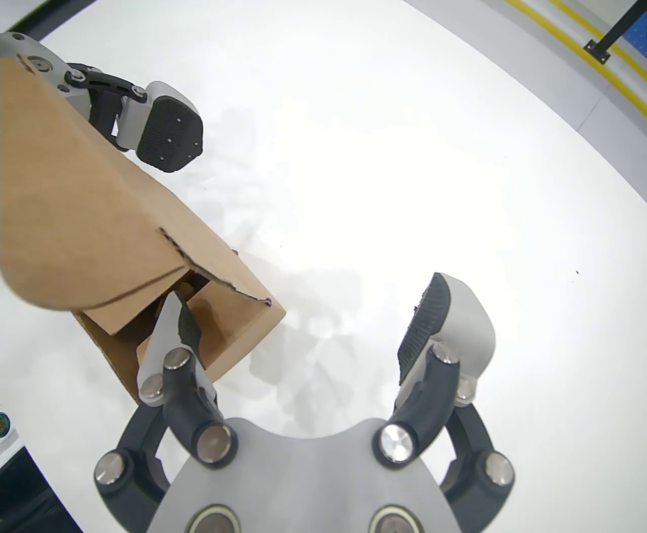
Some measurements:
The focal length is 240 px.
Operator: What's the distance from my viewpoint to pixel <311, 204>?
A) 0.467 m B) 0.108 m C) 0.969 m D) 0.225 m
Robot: D)
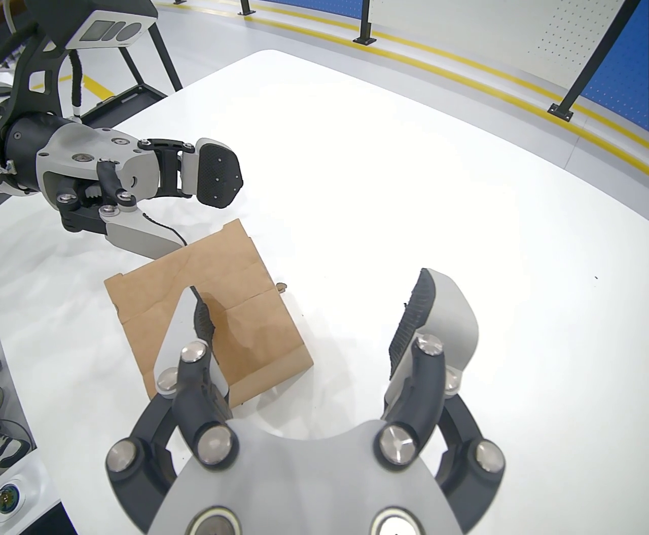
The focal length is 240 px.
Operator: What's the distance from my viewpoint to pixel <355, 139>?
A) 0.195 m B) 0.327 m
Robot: B)
